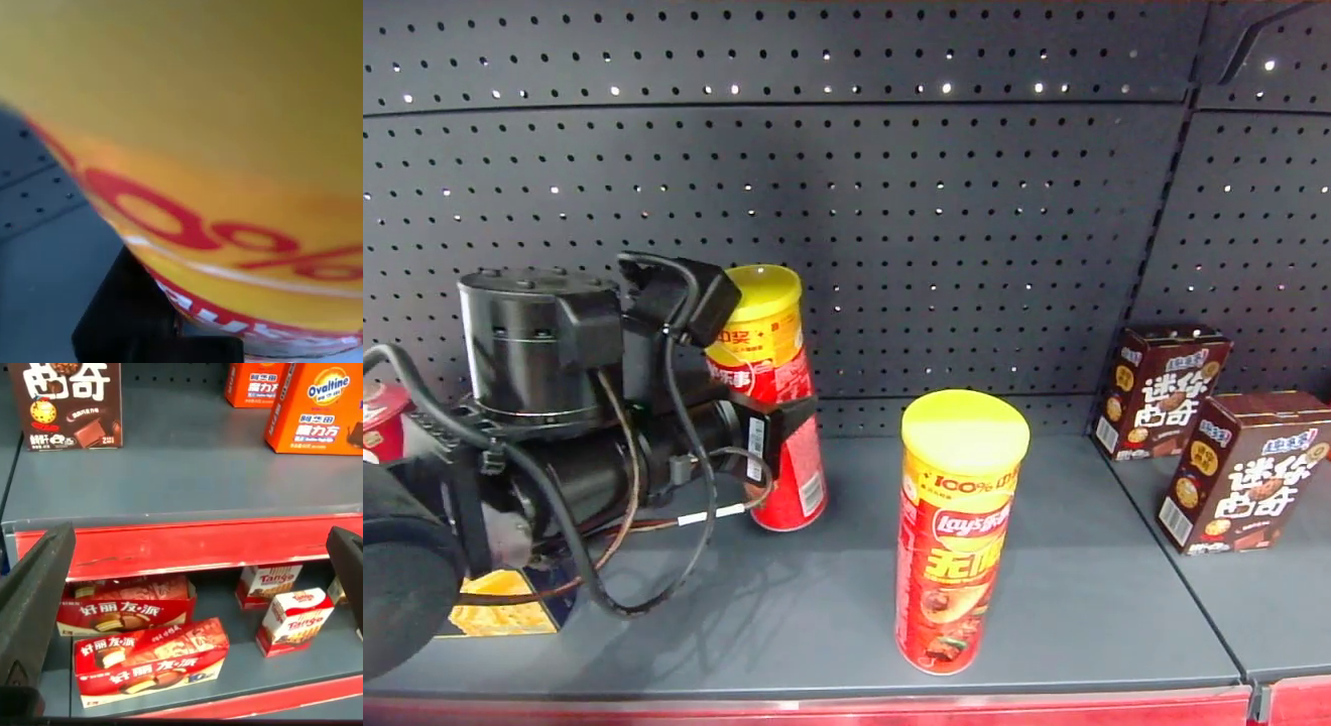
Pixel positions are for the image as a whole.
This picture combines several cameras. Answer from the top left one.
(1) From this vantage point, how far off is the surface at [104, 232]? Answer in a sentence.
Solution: The depth is 11.4 inches.
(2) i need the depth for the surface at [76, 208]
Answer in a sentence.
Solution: That's 12.0 inches.
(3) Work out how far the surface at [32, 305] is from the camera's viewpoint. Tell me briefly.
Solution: 10.5 inches or so.
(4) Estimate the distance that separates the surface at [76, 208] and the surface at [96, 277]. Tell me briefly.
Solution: Somewhere around 2.5 inches.
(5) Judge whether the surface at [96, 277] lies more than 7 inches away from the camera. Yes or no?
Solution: yes
